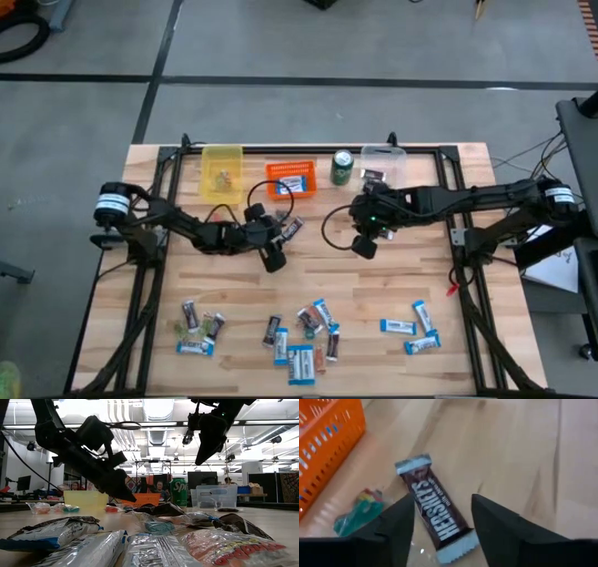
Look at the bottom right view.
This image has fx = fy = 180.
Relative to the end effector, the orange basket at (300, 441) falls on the left.
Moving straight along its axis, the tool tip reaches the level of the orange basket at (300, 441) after 3 centimetres.
